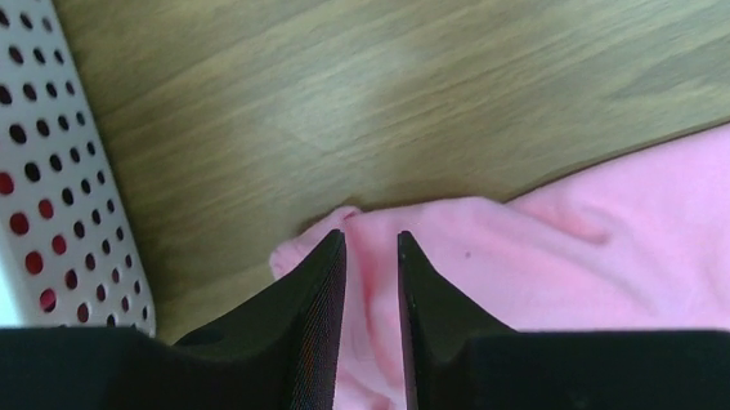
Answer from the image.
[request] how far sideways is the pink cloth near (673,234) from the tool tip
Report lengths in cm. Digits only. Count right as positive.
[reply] 11.1
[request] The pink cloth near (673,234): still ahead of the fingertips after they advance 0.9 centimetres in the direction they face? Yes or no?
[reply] Yes.
